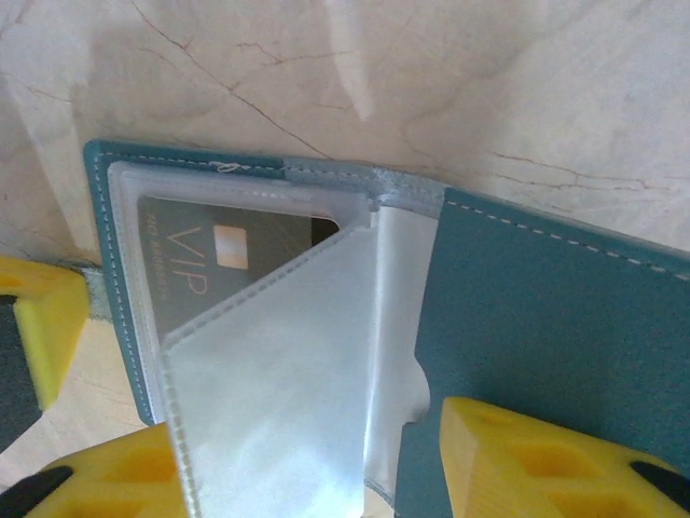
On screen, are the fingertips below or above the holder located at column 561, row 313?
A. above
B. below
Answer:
B.
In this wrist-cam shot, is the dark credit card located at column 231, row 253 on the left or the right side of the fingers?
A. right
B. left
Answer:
B.
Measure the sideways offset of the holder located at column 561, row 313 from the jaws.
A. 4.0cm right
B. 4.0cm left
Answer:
A.
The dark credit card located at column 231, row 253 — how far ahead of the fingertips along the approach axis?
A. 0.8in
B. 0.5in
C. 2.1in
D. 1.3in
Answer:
D.
